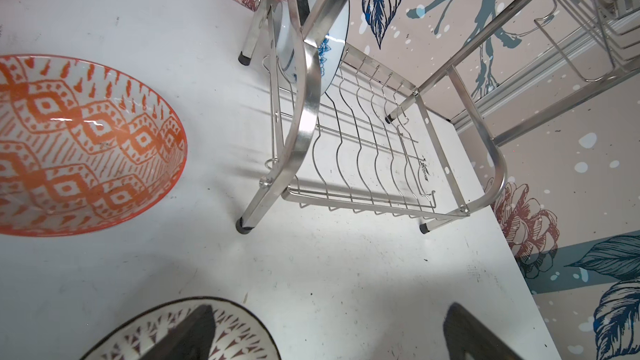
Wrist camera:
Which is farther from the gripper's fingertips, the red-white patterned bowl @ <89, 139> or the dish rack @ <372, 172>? The dish rack
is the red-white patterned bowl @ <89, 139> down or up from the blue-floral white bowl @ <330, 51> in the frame Down
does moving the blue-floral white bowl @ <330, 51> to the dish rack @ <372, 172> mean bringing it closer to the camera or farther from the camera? Farther
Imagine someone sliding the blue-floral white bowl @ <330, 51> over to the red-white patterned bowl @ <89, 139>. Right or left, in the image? Left
